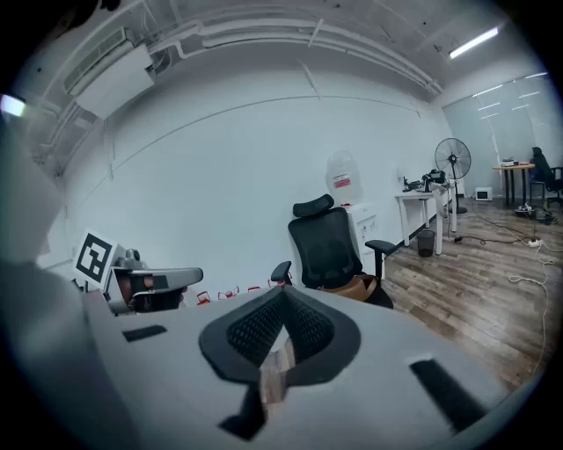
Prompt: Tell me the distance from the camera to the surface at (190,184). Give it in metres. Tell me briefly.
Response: Depth: 1.04 m.

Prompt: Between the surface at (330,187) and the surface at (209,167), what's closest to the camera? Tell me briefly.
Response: The surface at (209,167), by the look of it.

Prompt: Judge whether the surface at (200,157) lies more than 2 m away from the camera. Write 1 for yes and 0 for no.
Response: 0

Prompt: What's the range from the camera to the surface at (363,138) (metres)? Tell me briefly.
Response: Roughly 1.31 m.

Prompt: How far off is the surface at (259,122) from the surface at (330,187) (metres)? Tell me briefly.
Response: ~0.95 m

